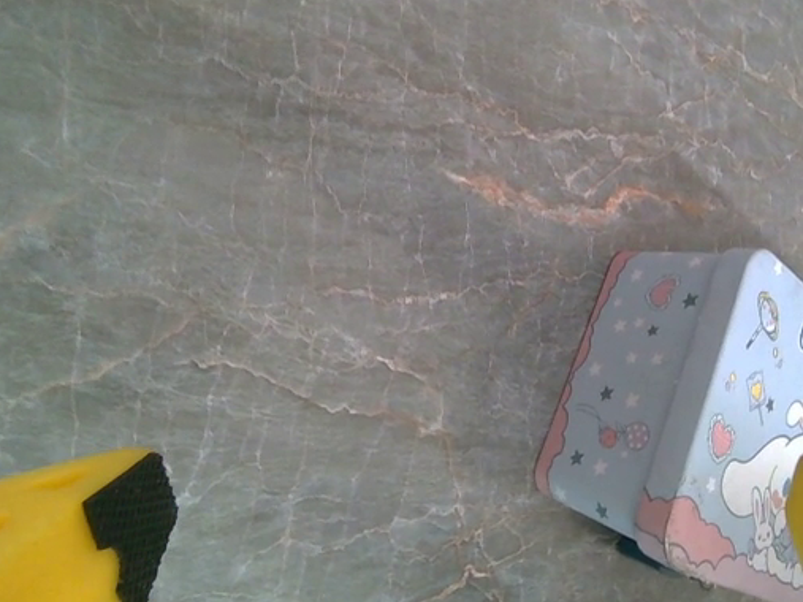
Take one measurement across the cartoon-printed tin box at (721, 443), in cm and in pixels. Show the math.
Physical span ≈ 12.7 cm
Endpoints: (675, 567), (787, 269)
Span in pixels = √((787 − 675)² + (567 − 269)²) = 318 px
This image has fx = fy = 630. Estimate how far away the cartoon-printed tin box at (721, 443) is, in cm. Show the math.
Distance from the camera = focal length × physical span / span in pixels = 630 × 12.7 / 318 = 25.2 cm
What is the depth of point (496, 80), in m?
0.268
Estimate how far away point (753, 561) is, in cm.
25.0
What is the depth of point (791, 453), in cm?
26.6
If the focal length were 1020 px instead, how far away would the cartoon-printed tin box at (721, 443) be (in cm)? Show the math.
Distance from the camera = focal length × physical span / span in pixels = 1020 × 12.7 / 318 = 40.7 cm
